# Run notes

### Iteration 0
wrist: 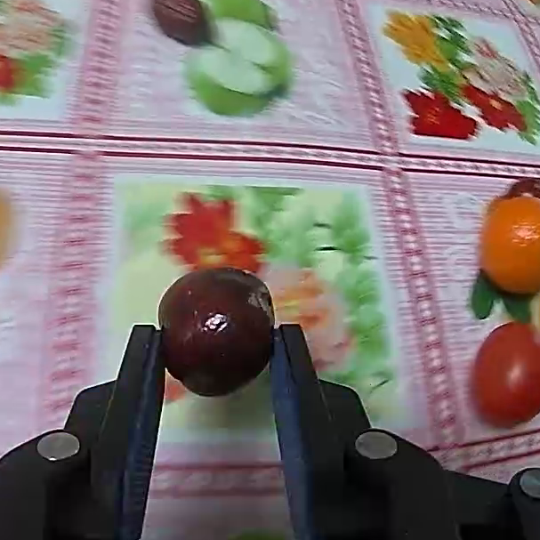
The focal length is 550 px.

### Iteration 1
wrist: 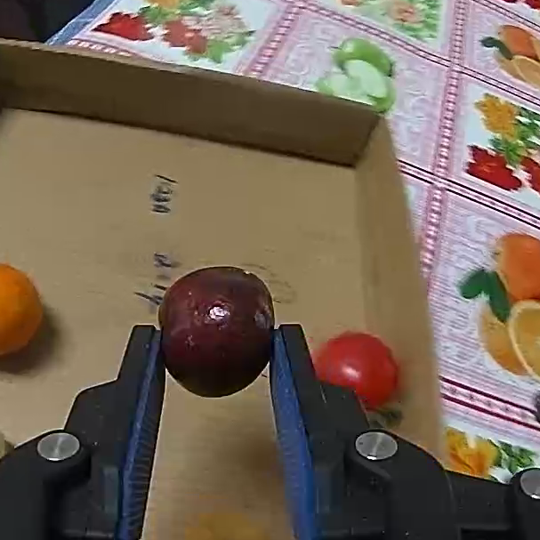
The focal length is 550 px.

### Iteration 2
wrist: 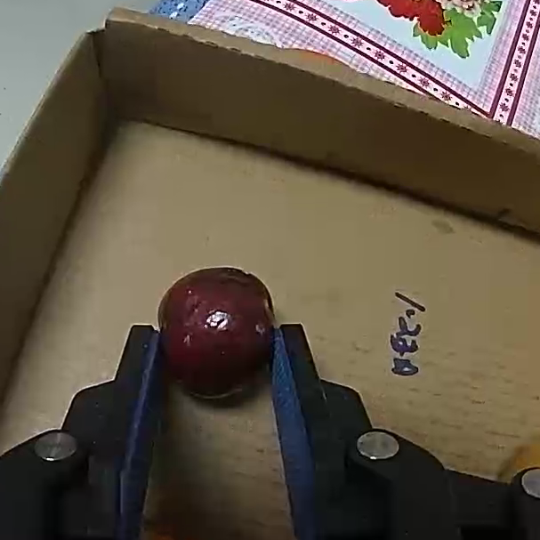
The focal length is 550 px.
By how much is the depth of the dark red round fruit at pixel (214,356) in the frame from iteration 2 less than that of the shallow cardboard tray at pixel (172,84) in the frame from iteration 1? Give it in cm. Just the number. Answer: 14.7
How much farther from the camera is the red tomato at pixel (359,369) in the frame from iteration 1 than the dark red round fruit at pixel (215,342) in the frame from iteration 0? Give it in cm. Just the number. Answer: 6.5
